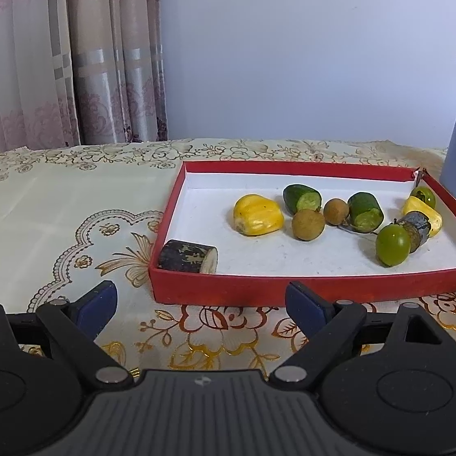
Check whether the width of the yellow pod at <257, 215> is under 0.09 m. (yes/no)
Yes.

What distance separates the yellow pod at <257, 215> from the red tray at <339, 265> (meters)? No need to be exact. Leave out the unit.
0.08

